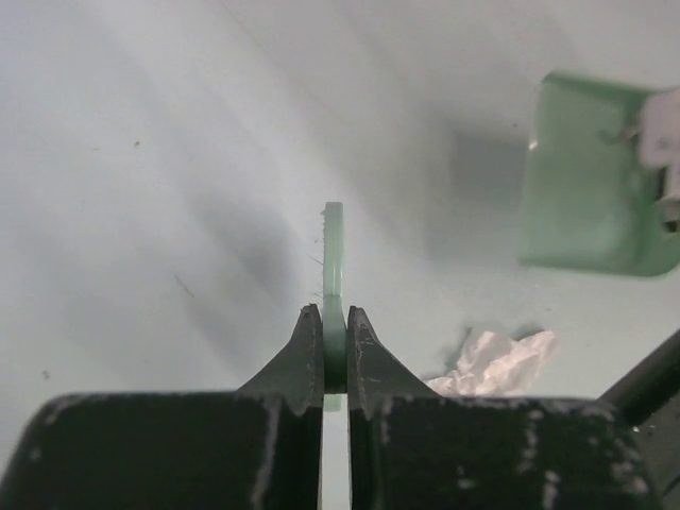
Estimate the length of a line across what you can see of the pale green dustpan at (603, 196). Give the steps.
Physical size ≈ 13.6 cm
Endpoints: (596, 270), (616, 84)
Size in the image = √((616 − 596)² + (270 − 84)²) = 187 px
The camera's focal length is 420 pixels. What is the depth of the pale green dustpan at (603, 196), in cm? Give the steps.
Depth = focal length × physical size / size in the image = 420 × 13.6 / 187 = 30.5 cm
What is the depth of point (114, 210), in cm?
36.1
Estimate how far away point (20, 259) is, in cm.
35.5
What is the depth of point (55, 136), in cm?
36.1
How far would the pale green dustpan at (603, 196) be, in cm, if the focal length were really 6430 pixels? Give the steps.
Depth = focal length × physical size / size in the image = 6430 × 13.6 / 187 = 467.6 cm
